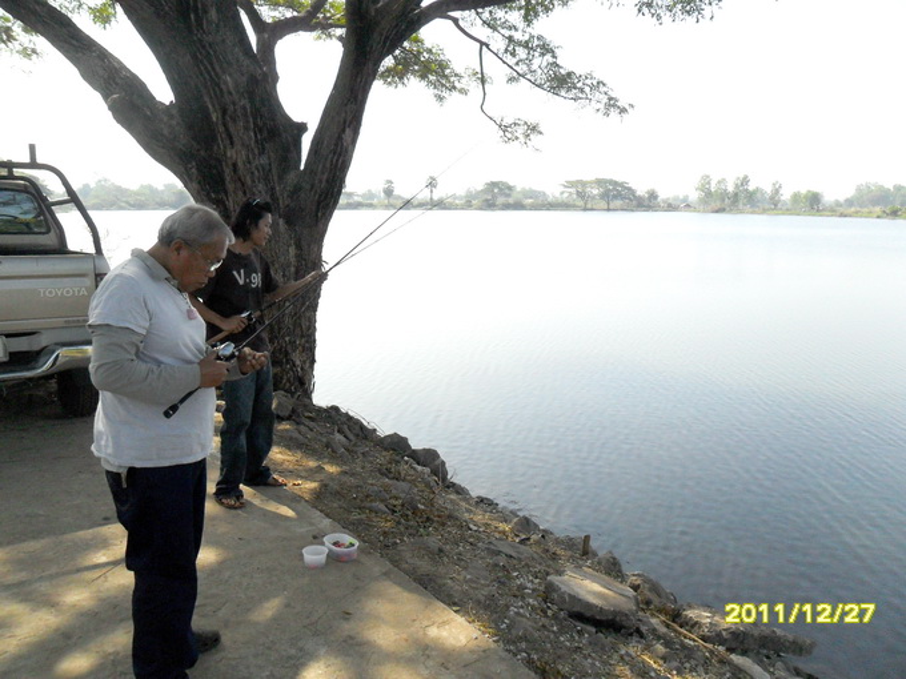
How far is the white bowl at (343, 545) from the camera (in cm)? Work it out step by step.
Endpoints: (323, 543), (359, 543)
Real size ~ 18.0 cm
Apparent size = 359 - 323 = 36 px
Focal length ~ 670 px
Depth = focal length * real size / apparent size = 670 * 18.0 / 36 = 335.0 cm
